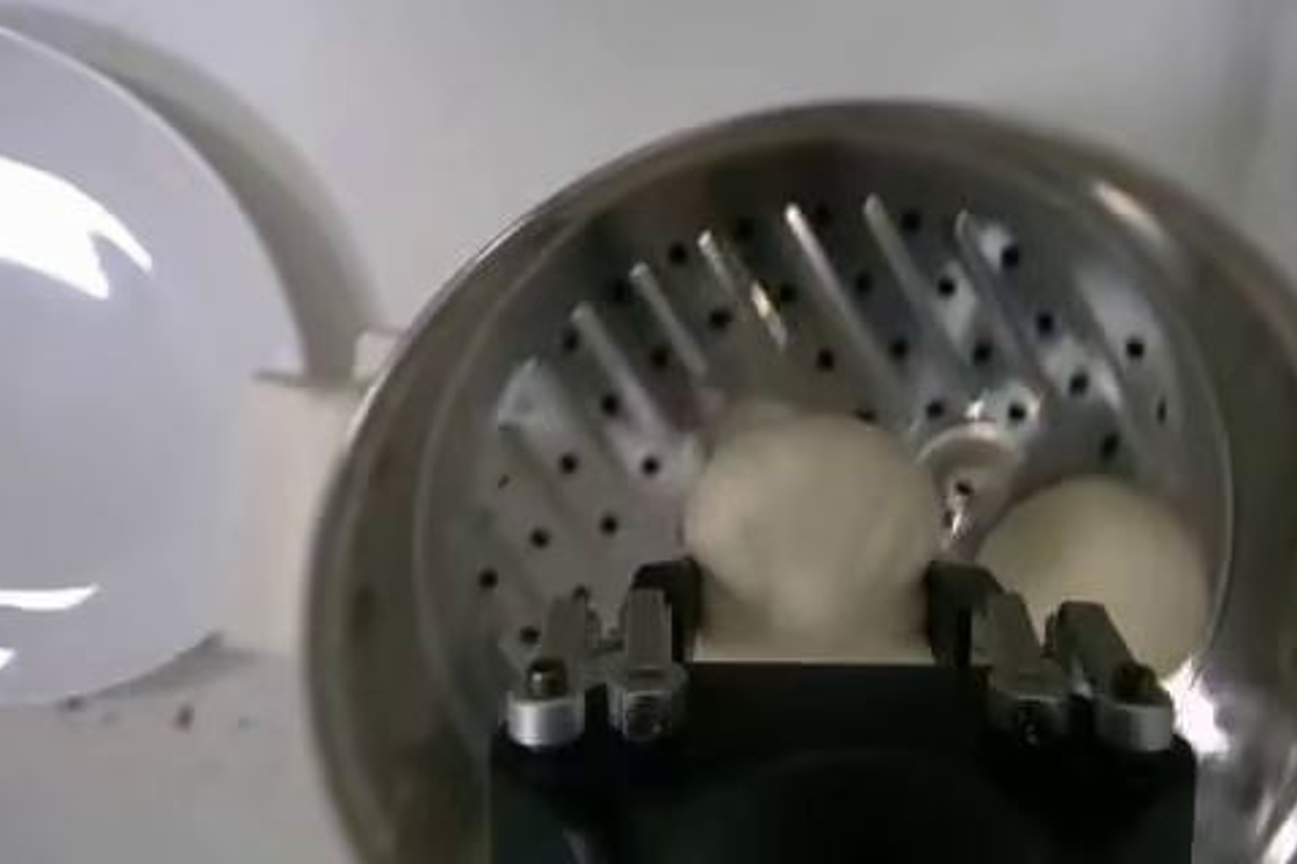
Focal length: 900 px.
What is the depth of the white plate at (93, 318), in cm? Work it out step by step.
Real size ≈ 29.5 cm
Edge pixels: (96, 74), (96, 689)
Apparent size = 689 − 74 = 615 px
Distance from the camera = focal length × real size ÷ apparent size = 900 × 29.5 ÷ 615 = 43.2 cm
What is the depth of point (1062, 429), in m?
0.296
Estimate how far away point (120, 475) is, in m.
0.428
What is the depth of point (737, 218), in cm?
27.5
